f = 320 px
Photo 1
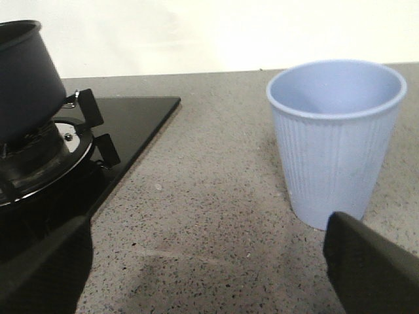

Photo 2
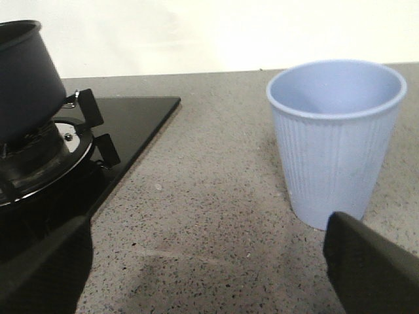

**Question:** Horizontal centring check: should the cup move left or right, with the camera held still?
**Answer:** left

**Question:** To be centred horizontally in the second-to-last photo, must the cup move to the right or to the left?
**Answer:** left

